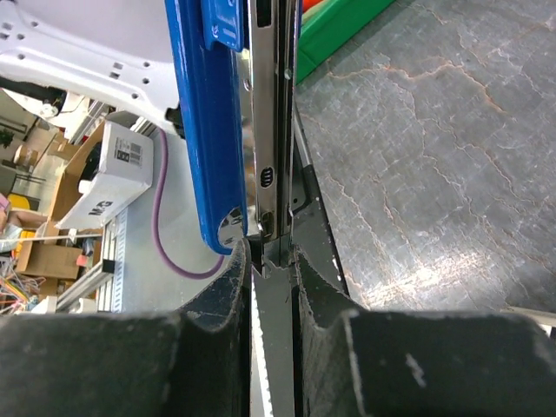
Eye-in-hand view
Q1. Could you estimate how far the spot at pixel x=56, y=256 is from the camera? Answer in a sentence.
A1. Seen from the camera, the spot at pixel x=56, y=256 lies at a depth of 296.4 cm.

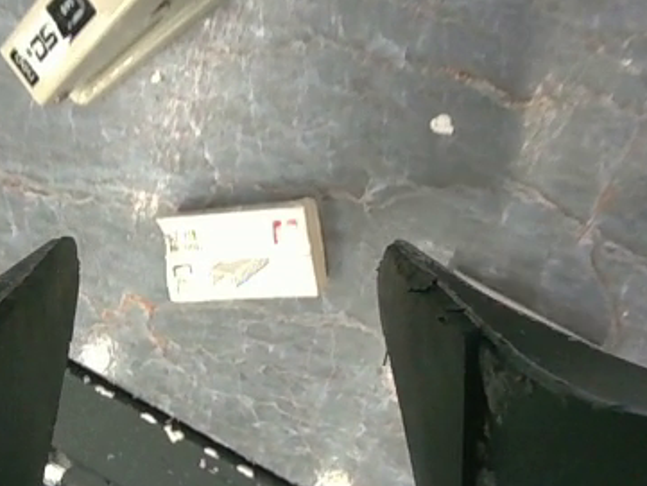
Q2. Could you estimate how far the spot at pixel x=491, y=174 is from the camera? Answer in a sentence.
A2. Seen from the camera, the spot at pixel x=491, y=174 lies at a depth of 23.0 cm.

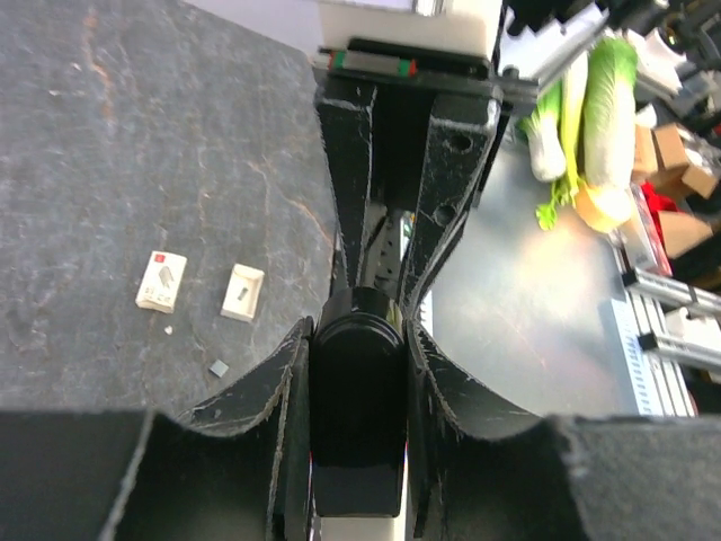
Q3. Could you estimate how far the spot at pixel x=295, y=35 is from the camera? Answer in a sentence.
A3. Seen from the camera, the spot at pixel x=295, y=35 lies at a depth of 66.6 cm.

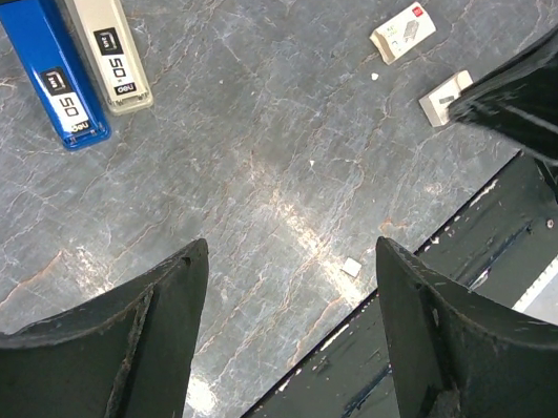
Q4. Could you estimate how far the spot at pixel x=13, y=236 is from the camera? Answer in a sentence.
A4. Seen from the camera, the spot at pixel x=13, y=236 lies at a depth of 28.1 cm.

